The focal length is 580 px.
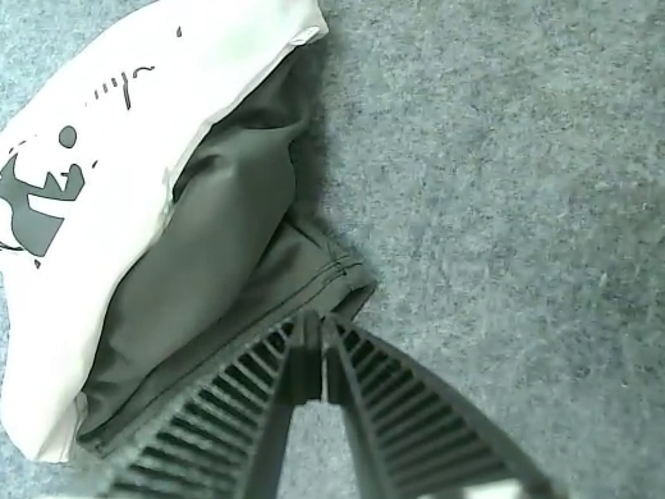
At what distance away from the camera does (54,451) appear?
26.9 centimetres

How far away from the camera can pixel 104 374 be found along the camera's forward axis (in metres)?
0.265

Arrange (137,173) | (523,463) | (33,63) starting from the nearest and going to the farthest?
(523,463), (137,173), (33,63)

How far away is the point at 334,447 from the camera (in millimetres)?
274

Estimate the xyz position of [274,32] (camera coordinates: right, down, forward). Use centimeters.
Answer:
(-2.5, -9.5, 25.2)

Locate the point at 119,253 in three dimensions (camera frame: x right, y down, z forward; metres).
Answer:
(-0.089, 0.002, 0.245)

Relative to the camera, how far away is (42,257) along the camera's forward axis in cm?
27.5

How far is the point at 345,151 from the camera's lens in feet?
0.997

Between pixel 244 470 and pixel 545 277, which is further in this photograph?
pixel 545 277

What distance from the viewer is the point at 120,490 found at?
8.4cm

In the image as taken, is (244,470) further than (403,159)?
No

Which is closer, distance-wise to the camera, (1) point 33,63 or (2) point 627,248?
(2) point 627,248

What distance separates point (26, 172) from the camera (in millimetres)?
290

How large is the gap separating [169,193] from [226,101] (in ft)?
0.151

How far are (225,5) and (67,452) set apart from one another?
0.215 metres

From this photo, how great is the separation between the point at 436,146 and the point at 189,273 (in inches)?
5.39

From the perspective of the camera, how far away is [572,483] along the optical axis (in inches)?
9.88

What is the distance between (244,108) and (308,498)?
7.15 inches

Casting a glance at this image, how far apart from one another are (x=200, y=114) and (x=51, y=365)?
12.4 cm

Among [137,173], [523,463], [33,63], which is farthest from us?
[33,63]

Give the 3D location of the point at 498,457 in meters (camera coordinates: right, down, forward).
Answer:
(0.024, 0.030, 0.087)

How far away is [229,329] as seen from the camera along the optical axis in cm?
28.0

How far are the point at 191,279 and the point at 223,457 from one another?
0.171 meters
